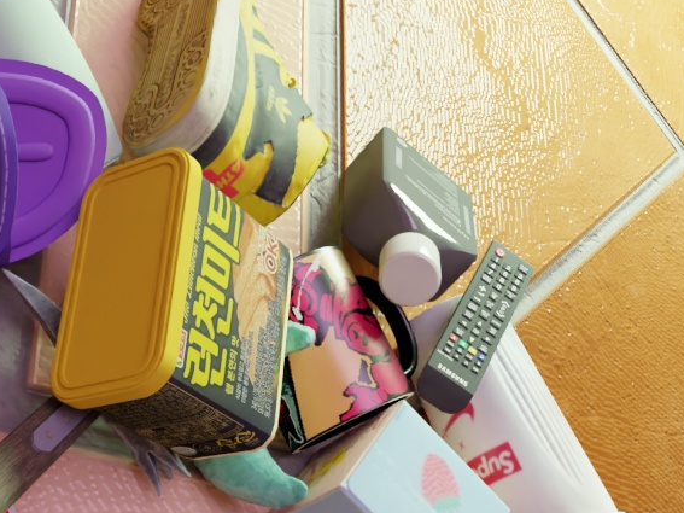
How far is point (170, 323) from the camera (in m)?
0.535
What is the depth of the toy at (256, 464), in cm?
62.7
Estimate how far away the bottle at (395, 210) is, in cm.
71.5
